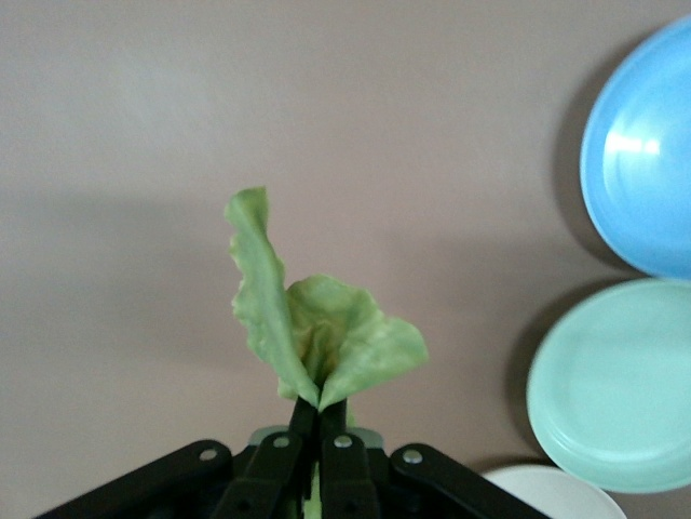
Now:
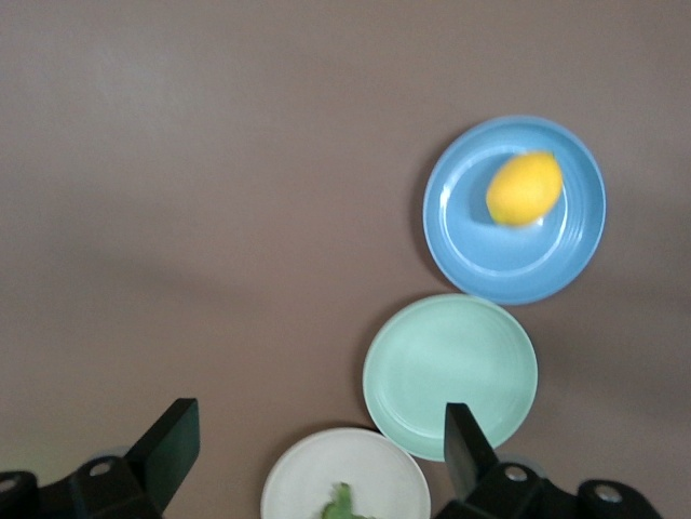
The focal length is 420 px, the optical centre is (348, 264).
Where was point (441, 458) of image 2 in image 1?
[642, 487]
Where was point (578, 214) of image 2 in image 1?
out of view
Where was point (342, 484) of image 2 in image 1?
out of view
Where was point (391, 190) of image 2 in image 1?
[528, 159]
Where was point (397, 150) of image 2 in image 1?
[529, 102]
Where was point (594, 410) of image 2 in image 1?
out of view
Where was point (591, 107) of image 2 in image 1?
out of view
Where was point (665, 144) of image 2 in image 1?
out of view
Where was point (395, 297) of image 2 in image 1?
[552, 296]
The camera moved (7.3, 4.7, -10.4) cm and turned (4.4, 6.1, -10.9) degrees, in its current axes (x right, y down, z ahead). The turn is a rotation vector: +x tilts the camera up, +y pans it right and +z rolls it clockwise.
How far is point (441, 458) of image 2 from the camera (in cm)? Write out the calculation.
Match in image 1: (642, 487)
Lens distortion: small
With the camera's turn undone = (642, 487) rotated by (-4.4, -6.1, 10.9) degrees = (544, 562)
Disparity in y = 562 - 458 = 104 px
Pixels from centre = 562 - 264 = 298 px
Depth = (focal length * move down - pixels from centre * move ahead) / disparity = (420 * 4.7 - 298 * (-10.4)) / 104 = (1974 - (-3099.2)) / 104 = 5073.2 / 104 = 48.8 cm
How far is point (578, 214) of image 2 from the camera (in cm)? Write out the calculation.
Match in image 1: out of view, so can't triangulate
Estimated depth ~ 45.7 cm
